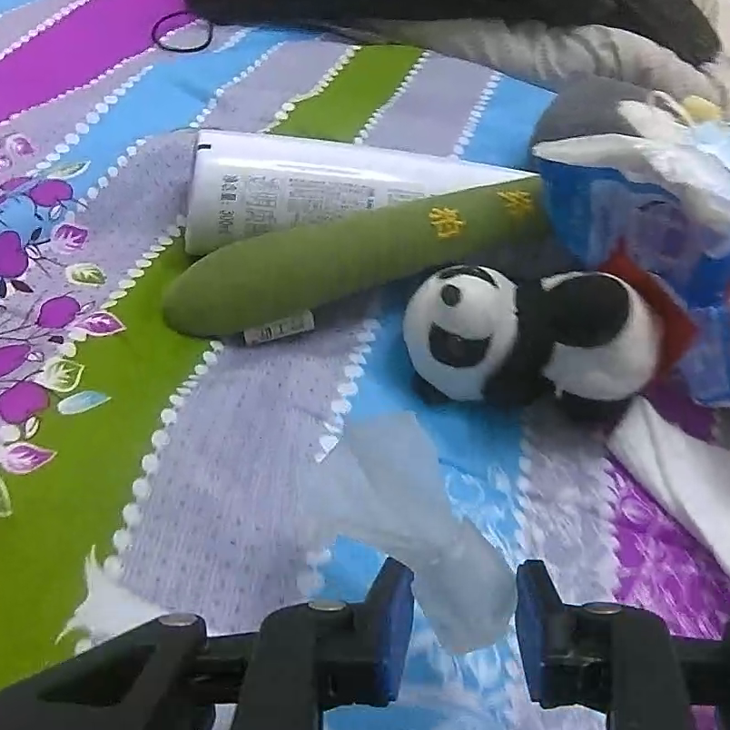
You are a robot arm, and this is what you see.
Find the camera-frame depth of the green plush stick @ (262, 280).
26.4 centimetres
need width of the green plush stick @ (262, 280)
3.3 centimetres
